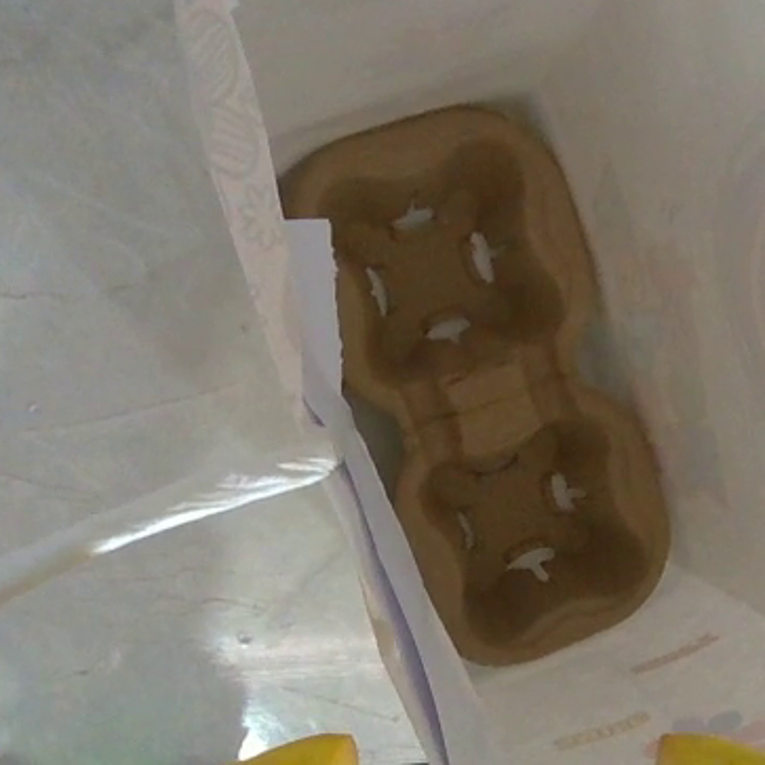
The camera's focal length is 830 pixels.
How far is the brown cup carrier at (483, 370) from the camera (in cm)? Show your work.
Physical size ≈ 21.7 cm
Endpoints: (400, 120), (574, 642)
Size in the image = sqrt((574 - 400)^2 + (642 - 120)^2) = 550 px
Depth = focal length * physical size / size in the image = 830 * 21.7 / 550 = 32.7 cm
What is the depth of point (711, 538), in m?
0.33
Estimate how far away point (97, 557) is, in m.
0.34
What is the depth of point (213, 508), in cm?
35.2
